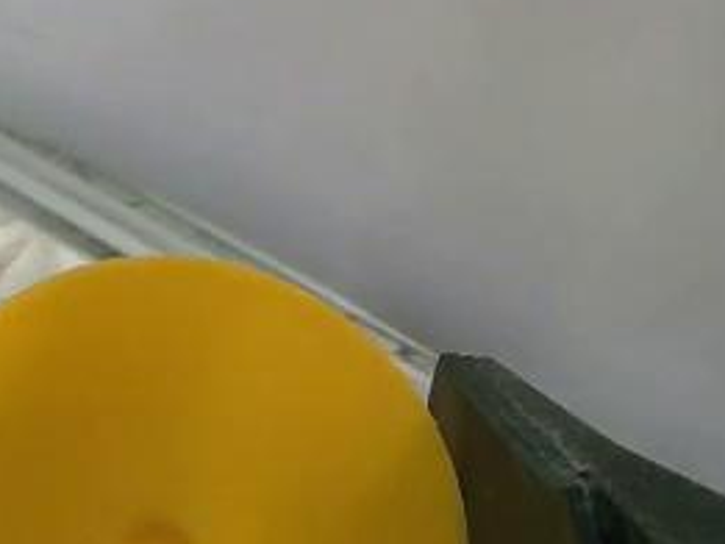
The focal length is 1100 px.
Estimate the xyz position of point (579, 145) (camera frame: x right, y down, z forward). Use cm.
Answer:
(6.0, -3.6, 31.7)

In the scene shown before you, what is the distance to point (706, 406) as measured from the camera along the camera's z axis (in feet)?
1.380

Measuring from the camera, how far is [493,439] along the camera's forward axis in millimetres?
123

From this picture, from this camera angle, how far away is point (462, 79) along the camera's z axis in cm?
31.7

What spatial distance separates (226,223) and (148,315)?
0.401 metres

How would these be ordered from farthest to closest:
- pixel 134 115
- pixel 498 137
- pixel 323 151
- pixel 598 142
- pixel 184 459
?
pixel 134 115 > pixel 323 151 > pixel 498 137 > pixel 598 142 > pixel 184 459

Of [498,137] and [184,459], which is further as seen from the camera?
[498,137]

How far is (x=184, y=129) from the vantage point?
0.454 metres

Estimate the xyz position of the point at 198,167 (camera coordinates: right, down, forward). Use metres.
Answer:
(-0.074, -0.047, 0.484)

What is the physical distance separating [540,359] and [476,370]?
33.1 cm

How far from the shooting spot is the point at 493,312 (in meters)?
0.451

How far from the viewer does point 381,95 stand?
349 mm

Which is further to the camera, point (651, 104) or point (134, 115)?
point (134, 115)

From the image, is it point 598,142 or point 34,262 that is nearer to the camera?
point 598,142

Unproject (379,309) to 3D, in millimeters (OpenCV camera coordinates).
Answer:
(7, 17, 518)

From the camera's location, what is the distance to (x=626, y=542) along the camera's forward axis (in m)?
0.090

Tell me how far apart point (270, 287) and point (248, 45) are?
0.251 metres

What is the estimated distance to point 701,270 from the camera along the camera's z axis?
34.1 cm

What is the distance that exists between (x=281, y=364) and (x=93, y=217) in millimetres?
415

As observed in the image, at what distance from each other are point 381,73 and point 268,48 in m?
0.046

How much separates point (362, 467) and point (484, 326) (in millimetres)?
345

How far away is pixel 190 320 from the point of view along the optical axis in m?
0.126

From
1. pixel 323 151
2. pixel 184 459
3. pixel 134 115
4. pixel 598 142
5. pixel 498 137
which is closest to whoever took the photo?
pixel 184 459
